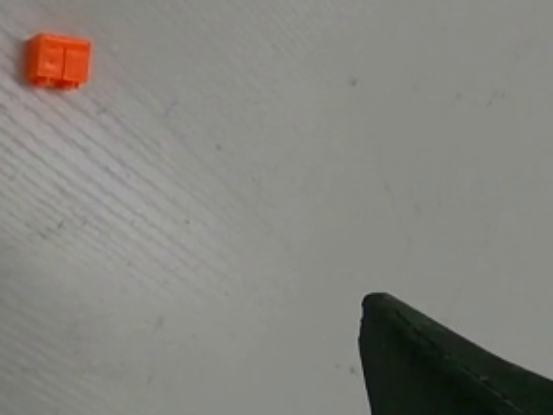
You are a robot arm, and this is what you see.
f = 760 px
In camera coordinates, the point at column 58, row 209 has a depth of 0.237 m.
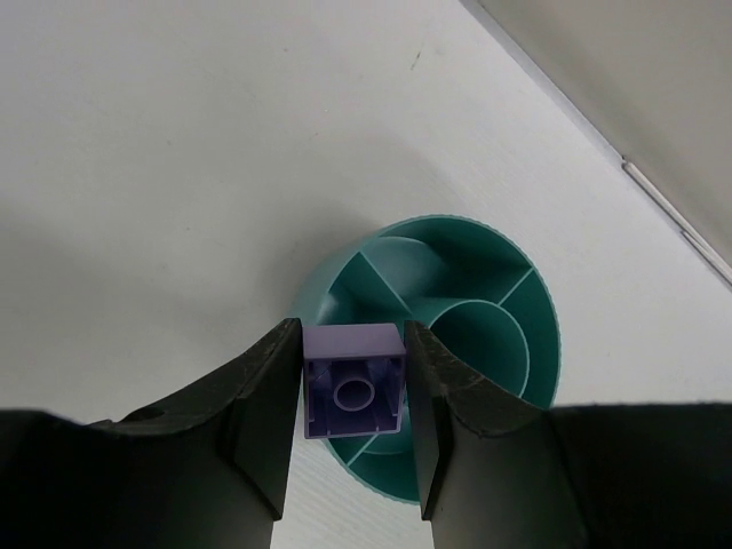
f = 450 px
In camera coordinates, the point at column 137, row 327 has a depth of 0.266 m.
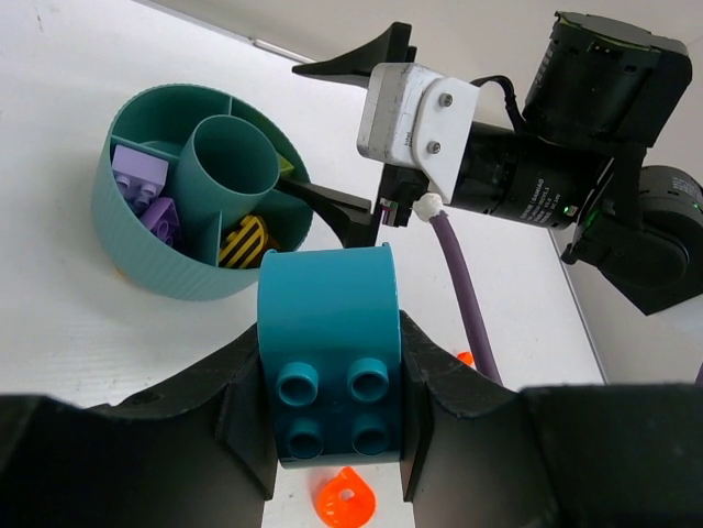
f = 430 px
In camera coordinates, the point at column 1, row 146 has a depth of 0.307 m.
